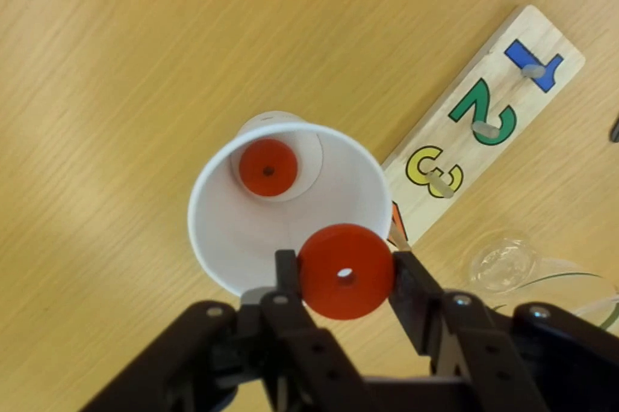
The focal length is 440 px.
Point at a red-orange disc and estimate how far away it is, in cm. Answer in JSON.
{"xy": [345, 256], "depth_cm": 15.0}
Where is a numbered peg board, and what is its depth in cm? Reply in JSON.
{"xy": [497, 97], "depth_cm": 27.2}
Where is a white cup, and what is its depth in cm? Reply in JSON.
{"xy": [246, 224], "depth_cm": 25.6}
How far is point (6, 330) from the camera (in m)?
0.350
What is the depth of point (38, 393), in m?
0.379
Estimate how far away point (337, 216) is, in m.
0.250
